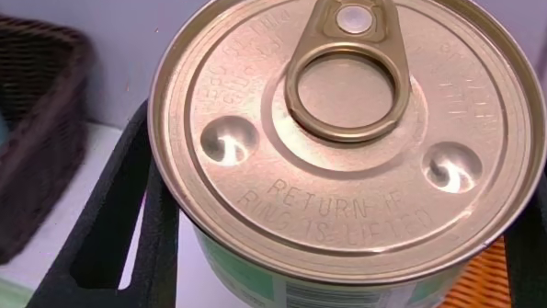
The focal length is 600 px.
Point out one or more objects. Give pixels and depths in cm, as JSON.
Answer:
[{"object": "food can", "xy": [348, 128], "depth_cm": 9.6}]

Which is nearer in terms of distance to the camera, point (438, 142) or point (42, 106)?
point (438, 142)

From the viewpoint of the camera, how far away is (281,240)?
9.1 cm

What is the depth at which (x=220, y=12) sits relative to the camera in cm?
11.4

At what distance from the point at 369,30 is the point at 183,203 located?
45 millimetres

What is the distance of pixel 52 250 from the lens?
18.09 inches

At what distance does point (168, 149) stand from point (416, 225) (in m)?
0.04

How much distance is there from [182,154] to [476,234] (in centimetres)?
4.8

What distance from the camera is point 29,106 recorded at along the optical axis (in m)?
0.53

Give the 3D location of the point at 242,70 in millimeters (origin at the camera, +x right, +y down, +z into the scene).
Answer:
(-5, -15, 107)

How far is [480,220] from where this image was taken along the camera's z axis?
92 millimetres

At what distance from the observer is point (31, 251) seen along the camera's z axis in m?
0.46

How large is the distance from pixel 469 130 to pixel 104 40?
1.353 feet

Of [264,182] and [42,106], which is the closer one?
[264,182]

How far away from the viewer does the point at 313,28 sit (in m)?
0.11

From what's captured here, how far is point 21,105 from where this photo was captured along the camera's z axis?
1.746 feet

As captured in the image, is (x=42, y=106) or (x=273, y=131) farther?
(x=42, y=106)

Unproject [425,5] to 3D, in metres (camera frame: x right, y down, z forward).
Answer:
(0.030, -0.029, 0.114)
